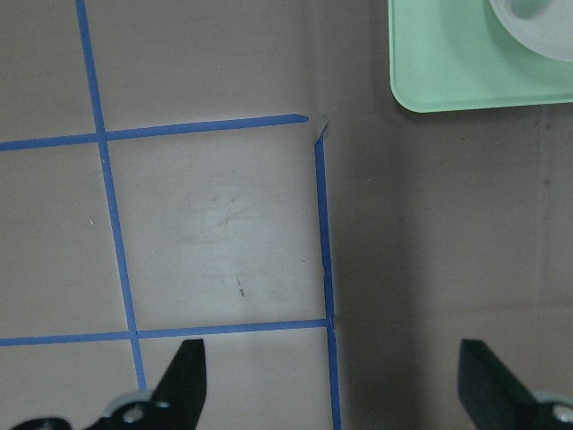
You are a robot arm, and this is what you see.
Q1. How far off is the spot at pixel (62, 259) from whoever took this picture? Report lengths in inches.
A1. 19

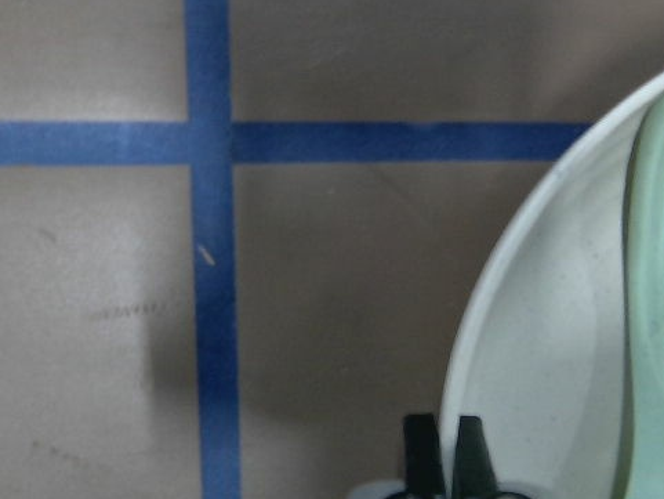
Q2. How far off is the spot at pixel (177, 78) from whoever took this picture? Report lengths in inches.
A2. 6

